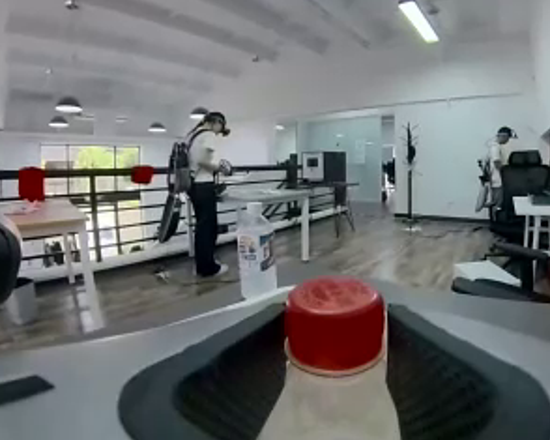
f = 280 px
(1) Checking: how far is point (350, 64) from my camera right now? Use meters. Answer in a sentence.
Solution: Point (350, 64) is at a depth of 4.96m.
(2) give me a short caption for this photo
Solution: red-capped bottle at a gripper in an office
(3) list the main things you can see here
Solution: bottles, tables, two people, office chair, coat rack, railing, hanging lamps
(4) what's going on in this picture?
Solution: a gripper's view of a bottle with a red cap up close, with a bright office behind it where two people wearing headgear and backpacks are standing.
(5) Is the camera closer to point (410, 88) than to point (223, 90)?
Solution: Yes.
